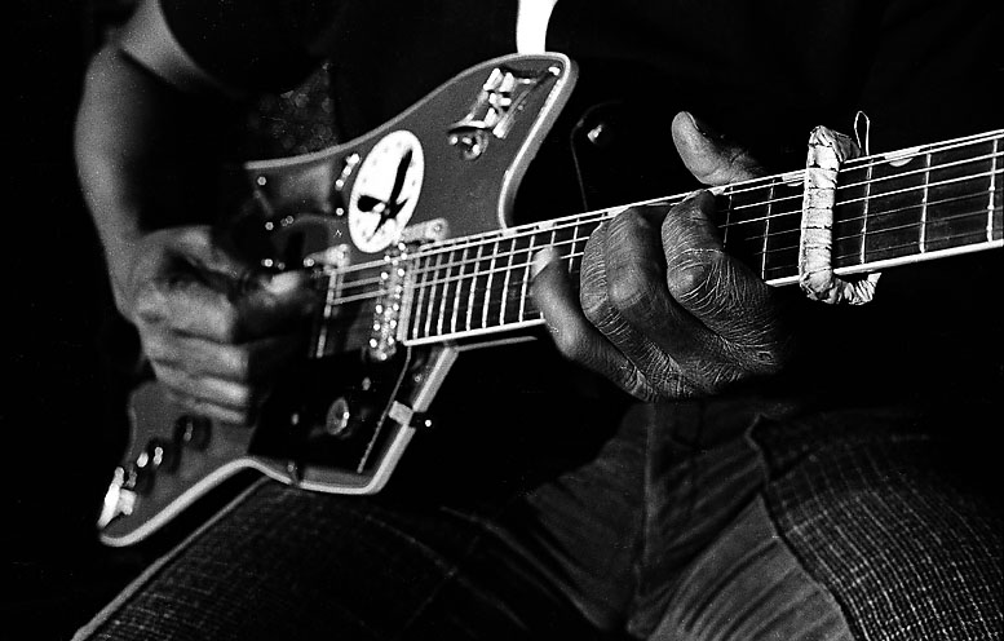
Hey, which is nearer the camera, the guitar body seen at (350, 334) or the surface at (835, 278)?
the surface at (835, 278)
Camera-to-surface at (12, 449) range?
1074 millimetres
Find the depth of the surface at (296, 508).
998 millimetres
